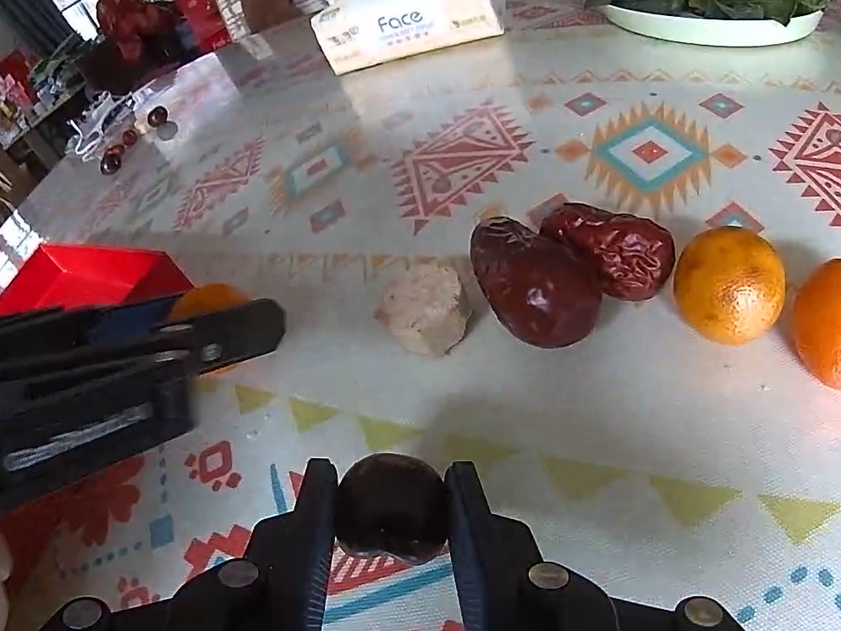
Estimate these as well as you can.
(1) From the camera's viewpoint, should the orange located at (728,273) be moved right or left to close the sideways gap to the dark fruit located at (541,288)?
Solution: left
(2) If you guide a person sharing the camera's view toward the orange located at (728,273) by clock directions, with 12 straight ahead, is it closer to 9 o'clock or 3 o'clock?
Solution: 3 o'clock
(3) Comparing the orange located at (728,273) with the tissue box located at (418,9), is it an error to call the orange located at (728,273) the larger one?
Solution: yes
